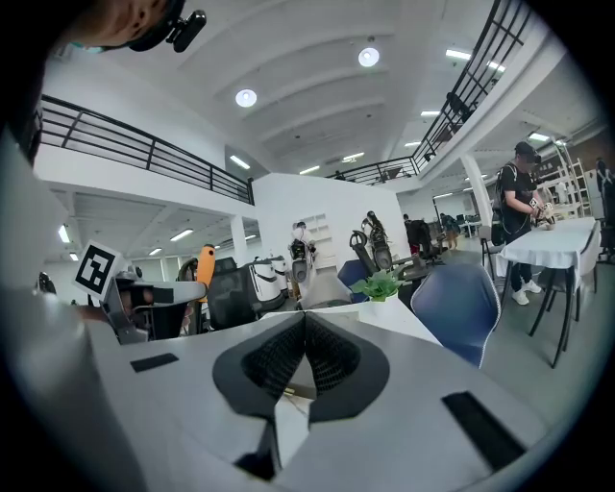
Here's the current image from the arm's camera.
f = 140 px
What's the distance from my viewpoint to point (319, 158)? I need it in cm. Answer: 679.1 cm
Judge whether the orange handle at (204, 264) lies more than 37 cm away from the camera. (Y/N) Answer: N
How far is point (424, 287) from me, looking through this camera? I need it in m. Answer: 0.632 m
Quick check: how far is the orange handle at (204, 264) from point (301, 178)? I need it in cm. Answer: 404.9 cm
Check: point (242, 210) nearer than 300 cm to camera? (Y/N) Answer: N
